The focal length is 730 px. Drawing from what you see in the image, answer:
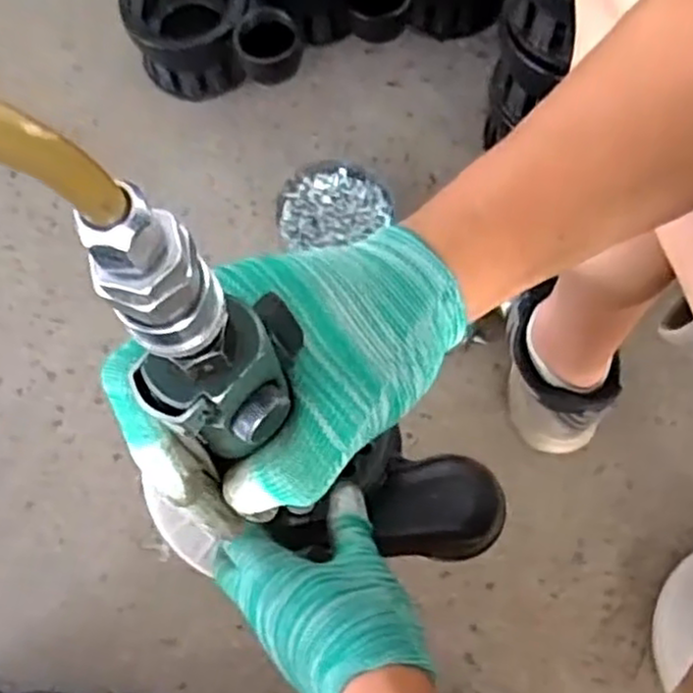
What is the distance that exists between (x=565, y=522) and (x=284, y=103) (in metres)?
0.588

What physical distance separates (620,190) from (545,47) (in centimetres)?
48.4

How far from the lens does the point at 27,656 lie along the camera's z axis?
2.264ft

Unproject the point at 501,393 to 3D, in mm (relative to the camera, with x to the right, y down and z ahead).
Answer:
(167, 54, 794)

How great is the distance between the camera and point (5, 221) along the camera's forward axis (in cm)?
87.6

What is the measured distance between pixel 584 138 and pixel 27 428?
26.51 inches

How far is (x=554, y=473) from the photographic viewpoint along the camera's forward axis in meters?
0.761

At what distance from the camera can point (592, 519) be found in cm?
74.1

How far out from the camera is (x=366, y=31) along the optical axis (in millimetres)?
881

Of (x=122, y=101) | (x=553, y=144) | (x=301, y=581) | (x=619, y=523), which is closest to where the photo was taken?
(x=553, y=144)

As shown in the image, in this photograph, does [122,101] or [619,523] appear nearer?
[619,523]

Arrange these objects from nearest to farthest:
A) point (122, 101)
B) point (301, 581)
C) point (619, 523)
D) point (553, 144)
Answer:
point (553, 144) < point (301, 581) < point (619, 523) < point (122, 101)

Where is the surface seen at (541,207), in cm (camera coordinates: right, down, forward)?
(7.2, -5.0, 28.1)

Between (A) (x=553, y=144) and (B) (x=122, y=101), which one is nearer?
(A) (x=553, y=144)

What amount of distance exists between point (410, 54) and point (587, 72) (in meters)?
0.713

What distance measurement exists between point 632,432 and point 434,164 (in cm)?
38.4

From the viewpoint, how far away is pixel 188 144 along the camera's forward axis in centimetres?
91.4

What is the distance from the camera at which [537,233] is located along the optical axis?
286mm

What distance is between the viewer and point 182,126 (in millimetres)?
928

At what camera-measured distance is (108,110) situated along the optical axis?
939 millimetres

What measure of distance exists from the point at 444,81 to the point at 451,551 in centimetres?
64.3

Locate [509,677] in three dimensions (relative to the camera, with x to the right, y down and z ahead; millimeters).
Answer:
(159, 322, 679)

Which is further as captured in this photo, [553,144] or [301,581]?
[301,581]
